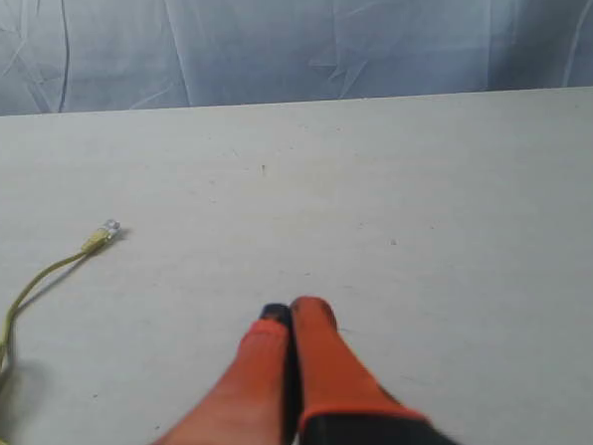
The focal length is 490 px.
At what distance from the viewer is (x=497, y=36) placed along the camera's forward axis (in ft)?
2.333

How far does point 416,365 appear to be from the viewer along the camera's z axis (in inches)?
12.41

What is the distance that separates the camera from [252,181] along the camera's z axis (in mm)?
510

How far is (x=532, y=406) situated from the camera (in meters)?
0.288

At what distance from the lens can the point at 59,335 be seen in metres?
0.351

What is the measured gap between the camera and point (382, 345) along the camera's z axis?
329mm

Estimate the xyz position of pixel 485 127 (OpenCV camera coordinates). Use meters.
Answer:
(0.218, -0.110, 0.572)

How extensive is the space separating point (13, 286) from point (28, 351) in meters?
0.081

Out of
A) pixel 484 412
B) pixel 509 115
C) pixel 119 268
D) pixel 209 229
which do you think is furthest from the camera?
pixel 509 115

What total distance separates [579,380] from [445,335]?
79mm

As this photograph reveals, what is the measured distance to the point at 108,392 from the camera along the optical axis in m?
0.312

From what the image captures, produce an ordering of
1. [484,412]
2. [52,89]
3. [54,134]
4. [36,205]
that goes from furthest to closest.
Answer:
[52,89], [54,134], [36,205], [484,412]

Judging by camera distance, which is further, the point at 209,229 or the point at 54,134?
the point at 54,134

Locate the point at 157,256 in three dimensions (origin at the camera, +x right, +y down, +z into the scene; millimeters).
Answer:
(-119, 29, 419)

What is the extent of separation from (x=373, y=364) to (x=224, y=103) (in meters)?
0.598

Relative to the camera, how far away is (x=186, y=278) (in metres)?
0.393

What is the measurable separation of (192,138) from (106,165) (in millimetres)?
106

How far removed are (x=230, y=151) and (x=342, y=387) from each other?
508 millimetres

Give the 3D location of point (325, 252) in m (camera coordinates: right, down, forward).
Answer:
(0.024, 0.025, 0.410)

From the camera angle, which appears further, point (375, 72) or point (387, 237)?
point (375, 72)

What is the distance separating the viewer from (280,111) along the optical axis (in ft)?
2.139

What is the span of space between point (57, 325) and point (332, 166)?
0.988 feet

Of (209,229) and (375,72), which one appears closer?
(209,229)
